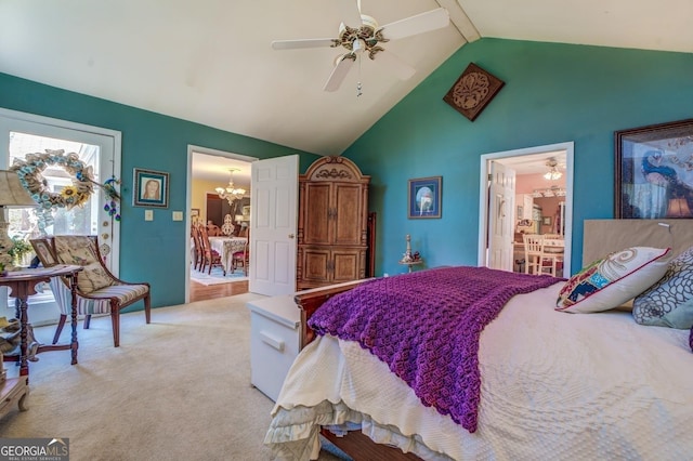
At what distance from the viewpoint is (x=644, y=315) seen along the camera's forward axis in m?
1.13

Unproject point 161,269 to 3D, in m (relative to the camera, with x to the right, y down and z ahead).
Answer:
(-2.31, 0.50, 3.68)

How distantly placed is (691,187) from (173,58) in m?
4.81

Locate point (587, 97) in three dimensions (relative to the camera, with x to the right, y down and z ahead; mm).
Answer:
(2411, -1327, 2939)

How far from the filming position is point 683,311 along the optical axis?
1.06m

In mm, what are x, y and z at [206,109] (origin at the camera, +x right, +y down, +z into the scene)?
(-1769, -1523, 3705)

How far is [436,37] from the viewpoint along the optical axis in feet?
11.6

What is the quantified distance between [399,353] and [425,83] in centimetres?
412

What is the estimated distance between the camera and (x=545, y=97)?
3.19 metres

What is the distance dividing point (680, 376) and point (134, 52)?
4.08 metres

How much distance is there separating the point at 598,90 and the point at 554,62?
0.54m

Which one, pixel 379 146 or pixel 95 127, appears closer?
pixel 95 127

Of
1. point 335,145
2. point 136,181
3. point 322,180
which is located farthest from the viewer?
point 335,145

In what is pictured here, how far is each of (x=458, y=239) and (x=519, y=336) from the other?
2.96 metres

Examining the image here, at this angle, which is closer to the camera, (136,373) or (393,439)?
(393,439)

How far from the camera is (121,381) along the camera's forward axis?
1955mm

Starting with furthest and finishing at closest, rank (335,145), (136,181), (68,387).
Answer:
(335,145) → (136,181) → (68,387)

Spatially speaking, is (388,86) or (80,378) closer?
(80,378)

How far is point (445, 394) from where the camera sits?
3.04ft

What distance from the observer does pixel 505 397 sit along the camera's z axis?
33.6 inches

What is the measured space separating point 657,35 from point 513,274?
2.32 meters

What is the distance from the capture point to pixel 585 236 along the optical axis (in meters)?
2.87

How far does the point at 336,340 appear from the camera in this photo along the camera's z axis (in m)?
1.32
